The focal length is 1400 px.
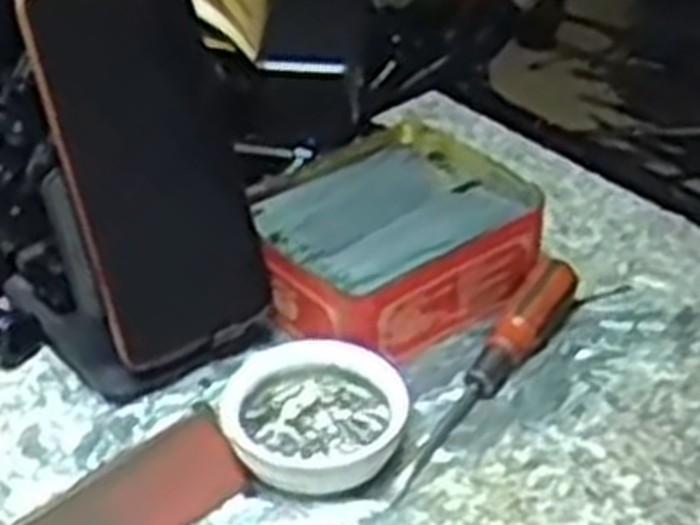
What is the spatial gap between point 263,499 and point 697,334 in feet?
0.726

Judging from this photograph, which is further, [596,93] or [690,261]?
[596,93]

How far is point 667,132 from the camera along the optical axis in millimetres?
827

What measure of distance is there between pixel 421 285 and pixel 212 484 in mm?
131

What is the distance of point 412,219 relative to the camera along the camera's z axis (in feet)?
2.192

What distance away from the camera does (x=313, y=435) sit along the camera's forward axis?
0.582m

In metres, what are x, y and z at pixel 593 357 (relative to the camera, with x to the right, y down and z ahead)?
(0.109, 0.043, 0.642)

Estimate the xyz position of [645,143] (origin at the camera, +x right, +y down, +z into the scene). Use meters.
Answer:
(0.171, -0.069, 0.827)

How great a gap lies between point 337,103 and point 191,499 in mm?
262

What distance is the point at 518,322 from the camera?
63.1 centimetres

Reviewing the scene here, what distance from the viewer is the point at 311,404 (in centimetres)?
59.6

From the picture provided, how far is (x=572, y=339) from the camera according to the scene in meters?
0.652

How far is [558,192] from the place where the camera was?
0.762 m

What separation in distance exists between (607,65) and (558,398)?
333 mm

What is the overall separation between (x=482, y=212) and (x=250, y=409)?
157mm

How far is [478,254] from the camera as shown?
63.8cm

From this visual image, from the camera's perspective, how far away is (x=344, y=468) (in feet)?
1.838

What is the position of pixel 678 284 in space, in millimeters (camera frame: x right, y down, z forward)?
(157, 10, 687)

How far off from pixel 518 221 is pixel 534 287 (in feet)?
0.102
